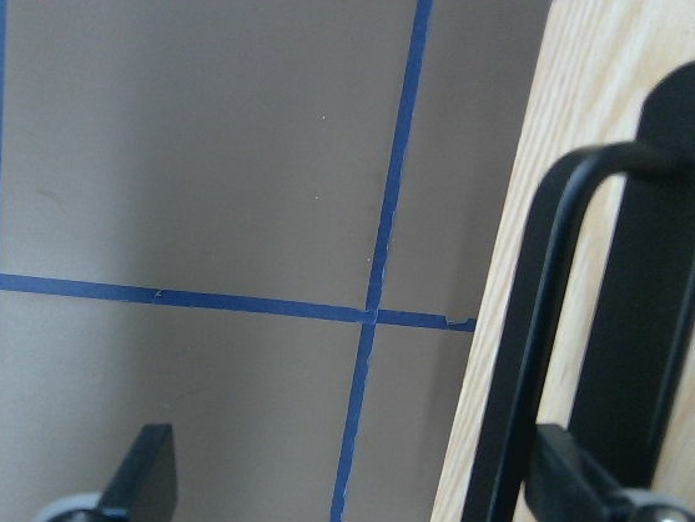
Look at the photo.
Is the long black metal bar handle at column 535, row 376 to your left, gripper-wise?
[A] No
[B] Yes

[A] No

